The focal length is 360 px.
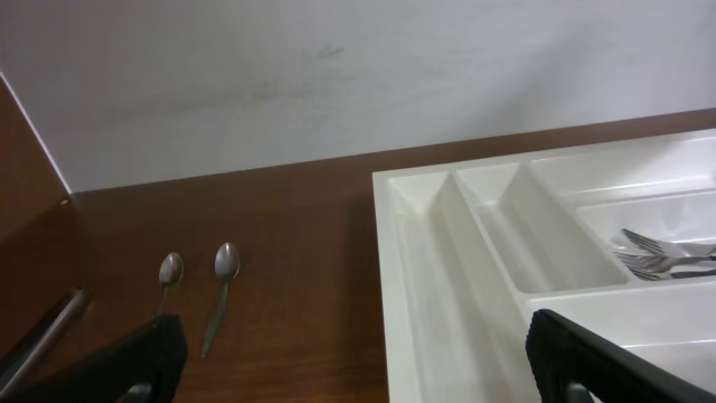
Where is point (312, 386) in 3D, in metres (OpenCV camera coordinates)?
(-0.034, 0.136, 0.267)

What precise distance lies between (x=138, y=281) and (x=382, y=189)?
0.294 meters

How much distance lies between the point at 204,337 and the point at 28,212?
489 mm

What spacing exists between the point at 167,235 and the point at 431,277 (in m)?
0.356

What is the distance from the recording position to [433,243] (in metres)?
0.393

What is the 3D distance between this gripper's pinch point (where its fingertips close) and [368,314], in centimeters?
23.3

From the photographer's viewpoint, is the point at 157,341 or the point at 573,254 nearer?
the point at 157,341

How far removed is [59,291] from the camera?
41.1 centimetres

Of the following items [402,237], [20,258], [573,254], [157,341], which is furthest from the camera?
[20,258]

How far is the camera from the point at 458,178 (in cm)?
42.0

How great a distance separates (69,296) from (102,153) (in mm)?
345

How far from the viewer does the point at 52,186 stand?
0.632 meters

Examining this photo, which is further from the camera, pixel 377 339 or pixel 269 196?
pixel 269 196

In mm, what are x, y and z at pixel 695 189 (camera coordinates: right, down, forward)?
(377, -14, 403)

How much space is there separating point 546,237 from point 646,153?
0.174 m

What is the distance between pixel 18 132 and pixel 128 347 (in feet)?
2.422

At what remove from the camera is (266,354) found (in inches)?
11.71

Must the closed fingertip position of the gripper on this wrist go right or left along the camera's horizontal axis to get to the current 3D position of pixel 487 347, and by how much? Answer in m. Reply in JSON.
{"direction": "right", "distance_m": 0.098}

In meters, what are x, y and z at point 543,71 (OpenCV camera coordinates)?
(0.289, -0.206, 0.567)

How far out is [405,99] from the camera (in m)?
0.587

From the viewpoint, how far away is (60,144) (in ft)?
2.043

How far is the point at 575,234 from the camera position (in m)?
0.316

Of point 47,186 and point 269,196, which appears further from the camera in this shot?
point 47,186

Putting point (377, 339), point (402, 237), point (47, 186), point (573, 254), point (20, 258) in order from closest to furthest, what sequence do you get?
1. point (377, 339)
2. point (573, 254)
3. point (402, 237)
4. point (20, 258)
5. point (47, 186)

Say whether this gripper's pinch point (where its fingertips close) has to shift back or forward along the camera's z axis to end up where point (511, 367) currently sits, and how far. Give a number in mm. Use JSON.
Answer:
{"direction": "forward", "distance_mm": 158}

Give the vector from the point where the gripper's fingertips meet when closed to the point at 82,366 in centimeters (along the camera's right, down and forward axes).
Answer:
(-4.9, -0.4, -3.0)

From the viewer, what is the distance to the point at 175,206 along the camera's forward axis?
21.94 inches
